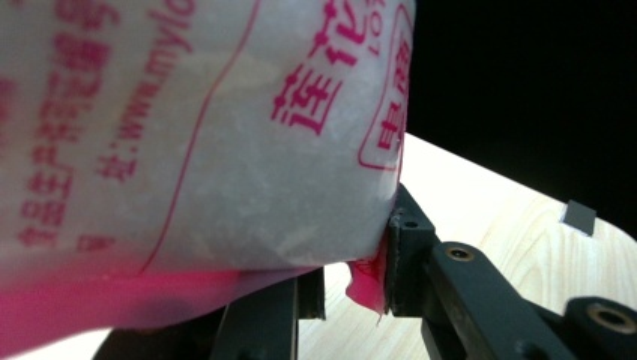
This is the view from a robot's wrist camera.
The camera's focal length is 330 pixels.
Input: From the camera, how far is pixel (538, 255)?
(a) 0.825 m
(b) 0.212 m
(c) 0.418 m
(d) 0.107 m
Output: (b)
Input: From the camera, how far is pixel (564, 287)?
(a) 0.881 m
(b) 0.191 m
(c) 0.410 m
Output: (b)
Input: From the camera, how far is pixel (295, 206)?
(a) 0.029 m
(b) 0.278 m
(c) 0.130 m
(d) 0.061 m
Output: (d)
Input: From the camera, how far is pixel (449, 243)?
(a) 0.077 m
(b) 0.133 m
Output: (a)
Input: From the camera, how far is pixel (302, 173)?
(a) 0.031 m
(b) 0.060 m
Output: (b)
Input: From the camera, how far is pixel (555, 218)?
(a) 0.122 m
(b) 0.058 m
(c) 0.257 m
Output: (c)
